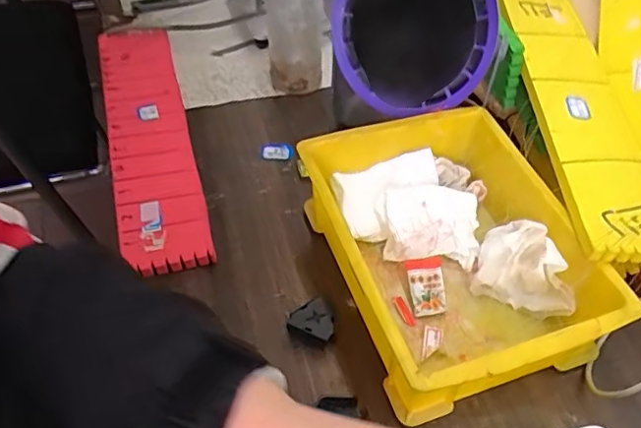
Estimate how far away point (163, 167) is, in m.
0.53
